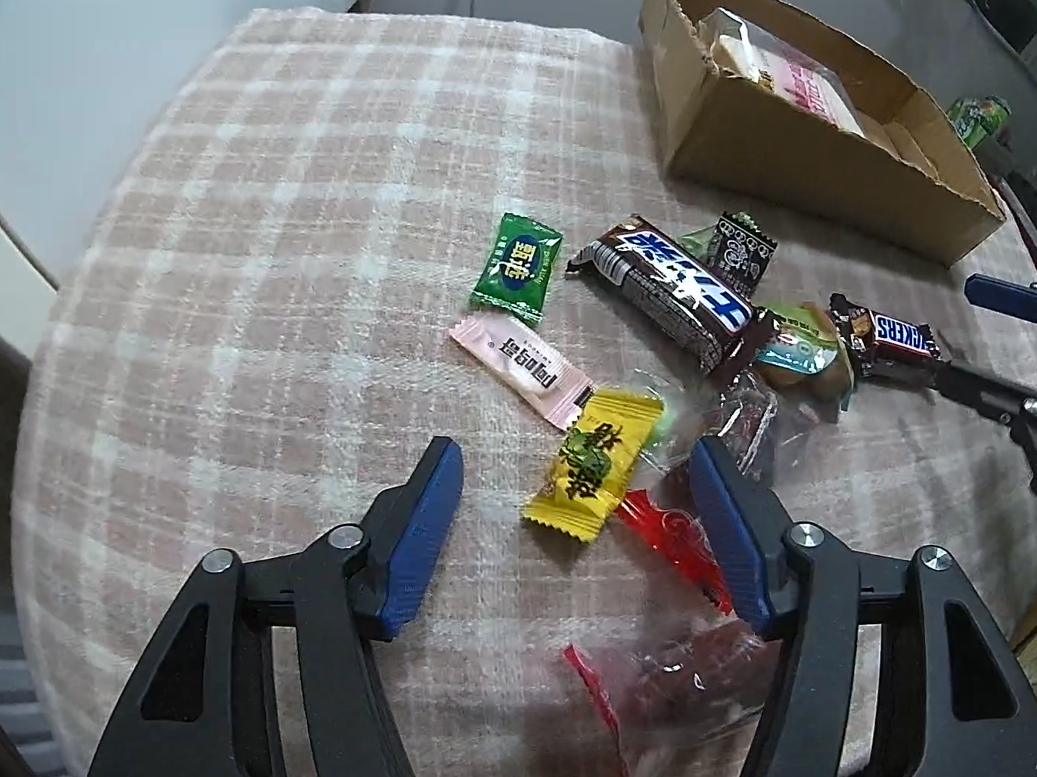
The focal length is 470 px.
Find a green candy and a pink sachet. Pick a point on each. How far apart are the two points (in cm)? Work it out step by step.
Green candy: pixel (516, 274), depth ≈ 16.3 cm
Pink sachet: pixel (507, 345), depth ≈ 14.8 cm
Difference in the image plane ≈ 2.4 cm
Depth difference = 16.3 − 14.8 = 1.5 cm
Distance = √(difference in the image plane² + depth difference²) = √(2.4² + 1.5²) = 2.8 cm
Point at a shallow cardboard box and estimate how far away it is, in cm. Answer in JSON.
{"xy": [911, 185], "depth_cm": 19.3}
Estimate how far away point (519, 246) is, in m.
0.169
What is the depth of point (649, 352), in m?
0.167
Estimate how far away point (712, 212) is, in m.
0.212
